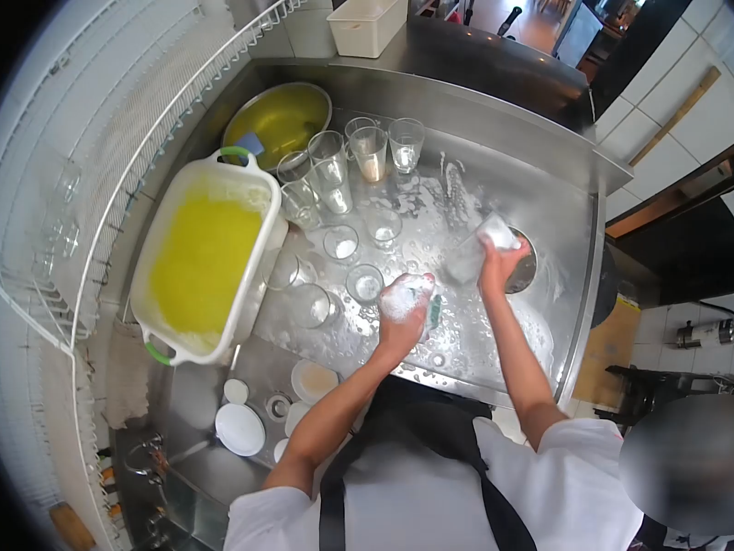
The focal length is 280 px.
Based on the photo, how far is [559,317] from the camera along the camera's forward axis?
0.613m

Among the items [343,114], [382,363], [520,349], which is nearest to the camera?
[382,363]

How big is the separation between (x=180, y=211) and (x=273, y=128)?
0.381 metres

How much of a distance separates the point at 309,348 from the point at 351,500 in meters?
0.471

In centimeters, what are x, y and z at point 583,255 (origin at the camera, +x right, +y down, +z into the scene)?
(61.0, -6.2, 62.5)

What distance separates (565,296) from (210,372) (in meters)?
1.274

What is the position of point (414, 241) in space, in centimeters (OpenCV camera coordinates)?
(11.5, -8.4, 68.3)

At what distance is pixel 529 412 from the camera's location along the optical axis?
0.365 m

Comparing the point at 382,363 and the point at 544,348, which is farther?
the point at 544,348

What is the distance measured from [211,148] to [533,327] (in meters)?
1.016

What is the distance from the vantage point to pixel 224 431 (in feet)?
3.156

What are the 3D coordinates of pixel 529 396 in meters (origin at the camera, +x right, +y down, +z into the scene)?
(0.265, 0.201, 0.379)

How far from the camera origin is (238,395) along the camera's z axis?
3.217 feet

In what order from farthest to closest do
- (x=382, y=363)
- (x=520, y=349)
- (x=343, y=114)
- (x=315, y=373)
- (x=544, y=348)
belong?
(x=315, y=373), (x=343, y=114), (x=544, y=348), (x=520, y=349), (x=382, y=363)

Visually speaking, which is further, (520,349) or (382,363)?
(520,349)

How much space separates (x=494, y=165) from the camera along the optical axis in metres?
0.710

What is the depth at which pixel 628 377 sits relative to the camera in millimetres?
1254

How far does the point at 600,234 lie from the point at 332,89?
1.014m

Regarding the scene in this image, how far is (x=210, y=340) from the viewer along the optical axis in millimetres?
529

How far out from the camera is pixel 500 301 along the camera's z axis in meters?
0.457

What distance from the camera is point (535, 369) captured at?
0.402 meters

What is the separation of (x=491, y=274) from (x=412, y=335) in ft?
0.693

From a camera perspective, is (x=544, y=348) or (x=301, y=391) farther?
(x=301, y=391)
